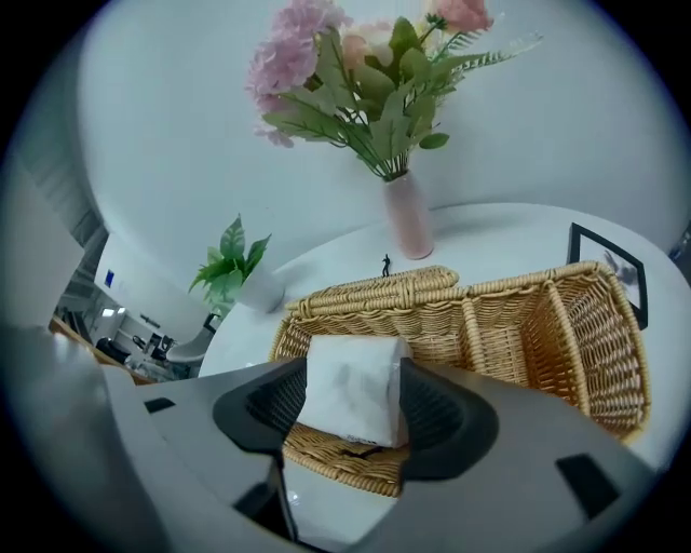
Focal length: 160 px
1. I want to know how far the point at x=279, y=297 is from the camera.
I'd say 36.4 centimetres.
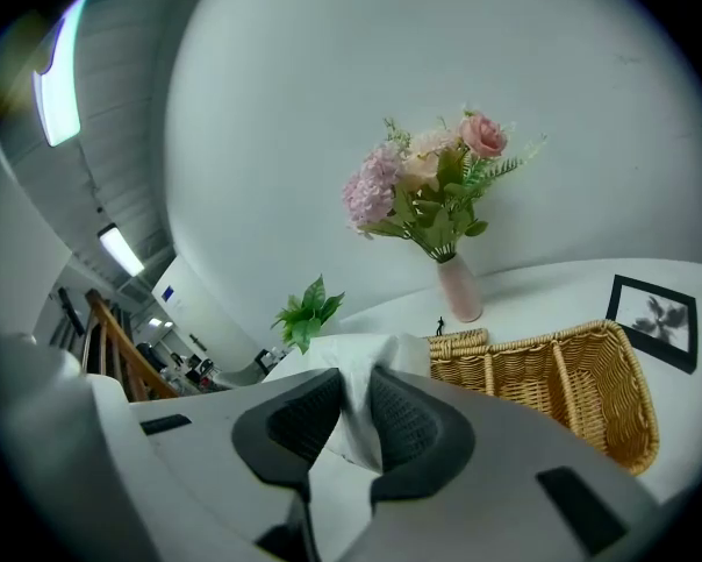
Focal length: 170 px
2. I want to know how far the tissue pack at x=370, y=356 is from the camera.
I'd say 10.4 centimetres.
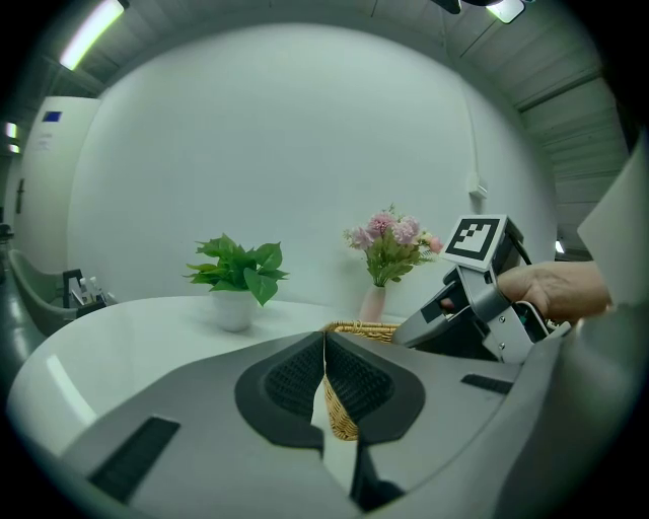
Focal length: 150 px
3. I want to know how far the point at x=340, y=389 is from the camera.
I'd say 8.4 centimetres.
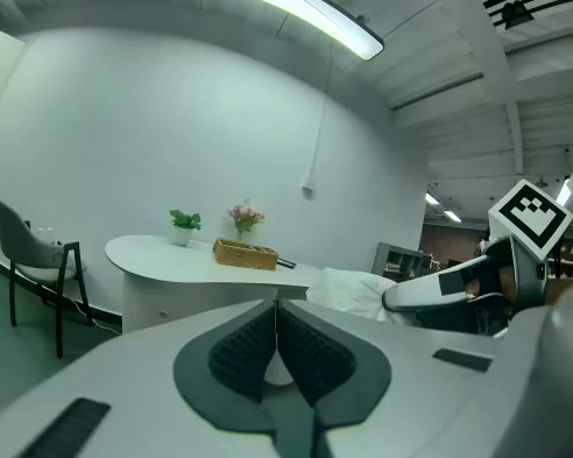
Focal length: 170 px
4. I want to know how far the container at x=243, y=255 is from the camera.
I'd say 86.0 centimetres.
